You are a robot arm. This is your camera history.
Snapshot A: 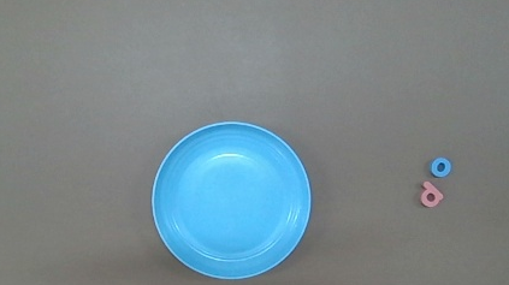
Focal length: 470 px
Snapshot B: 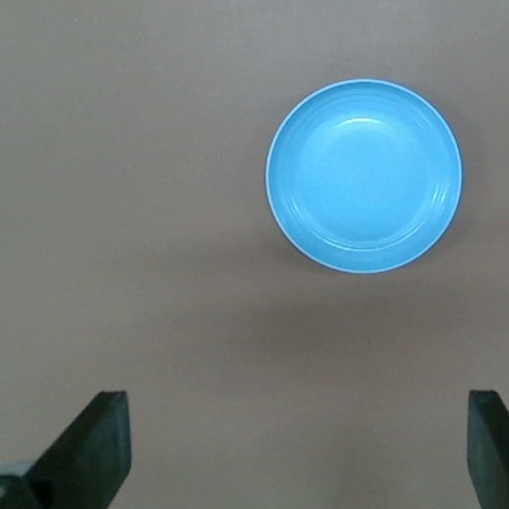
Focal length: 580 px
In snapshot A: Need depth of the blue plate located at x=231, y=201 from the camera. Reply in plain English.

The camera is 599 millimeters from the blue plate located at x=231, y=201.

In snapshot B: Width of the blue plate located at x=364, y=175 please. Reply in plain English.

My estimate is 198 millimeters.

